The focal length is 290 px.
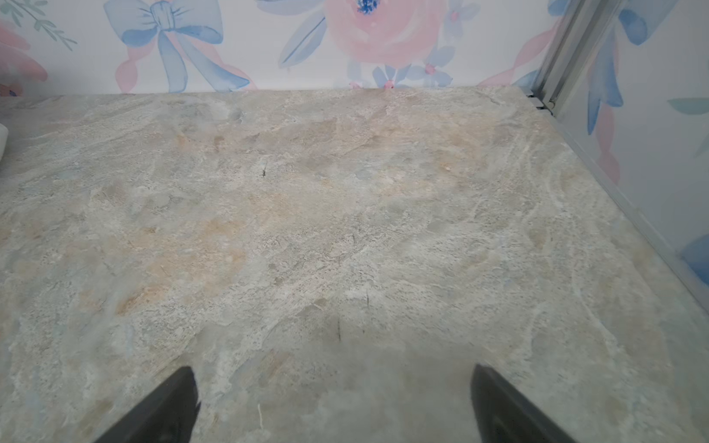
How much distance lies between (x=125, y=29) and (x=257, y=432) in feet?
1.497

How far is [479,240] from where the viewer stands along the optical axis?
0.231 metres

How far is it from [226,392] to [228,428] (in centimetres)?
1.7

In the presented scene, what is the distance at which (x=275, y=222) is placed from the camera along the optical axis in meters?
0.237

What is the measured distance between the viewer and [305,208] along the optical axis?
0.815ft

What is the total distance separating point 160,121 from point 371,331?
331 mm

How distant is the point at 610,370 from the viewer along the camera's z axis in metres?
0.176

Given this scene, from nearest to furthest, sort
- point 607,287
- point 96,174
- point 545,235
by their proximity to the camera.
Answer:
point 607,287 < point 545,235 < point 96,174

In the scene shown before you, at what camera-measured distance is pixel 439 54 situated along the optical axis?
15.49 inches

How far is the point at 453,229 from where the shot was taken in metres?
0.237

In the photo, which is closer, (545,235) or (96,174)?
(545,235)

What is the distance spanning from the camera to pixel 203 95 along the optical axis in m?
0.364

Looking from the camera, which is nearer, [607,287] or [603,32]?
[607,287]

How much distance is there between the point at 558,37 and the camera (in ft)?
1.248

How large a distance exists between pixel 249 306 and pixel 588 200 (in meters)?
0.288

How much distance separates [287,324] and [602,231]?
24.9cm

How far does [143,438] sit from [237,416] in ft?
0.309

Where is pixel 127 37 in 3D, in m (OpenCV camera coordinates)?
(-0.296, -0.225, 0.353)

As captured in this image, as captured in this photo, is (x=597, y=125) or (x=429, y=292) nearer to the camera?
(x=429, y=292)

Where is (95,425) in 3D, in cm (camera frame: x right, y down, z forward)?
(-13.9, 10.3, 14.7)

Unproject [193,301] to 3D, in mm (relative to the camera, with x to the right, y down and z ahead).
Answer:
(-110, 51, 192)

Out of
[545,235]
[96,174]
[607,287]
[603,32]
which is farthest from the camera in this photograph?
[603,32]

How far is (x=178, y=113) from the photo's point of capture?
0.338 metres
